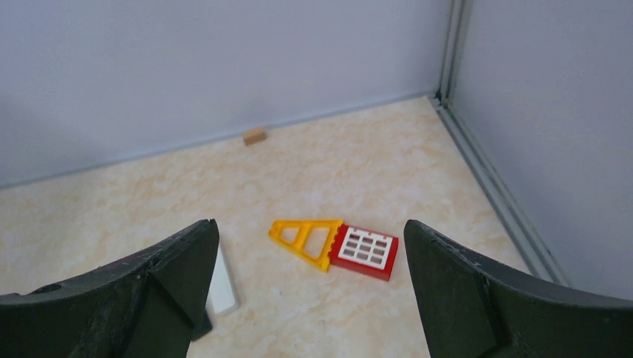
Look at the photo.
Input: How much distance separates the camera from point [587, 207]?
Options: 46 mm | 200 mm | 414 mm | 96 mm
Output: 414 mm
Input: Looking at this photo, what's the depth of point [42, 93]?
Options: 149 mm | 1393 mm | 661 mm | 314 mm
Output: 661 mm
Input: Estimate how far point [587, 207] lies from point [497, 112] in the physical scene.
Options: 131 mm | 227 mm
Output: 227 mm
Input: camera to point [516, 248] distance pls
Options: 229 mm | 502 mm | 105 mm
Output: 502 mm
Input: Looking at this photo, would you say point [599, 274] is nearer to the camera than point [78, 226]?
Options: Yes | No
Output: Yes
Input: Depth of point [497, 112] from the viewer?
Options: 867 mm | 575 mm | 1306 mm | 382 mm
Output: 575 mm
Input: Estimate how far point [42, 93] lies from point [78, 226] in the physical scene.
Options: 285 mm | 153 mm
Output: 285 mm
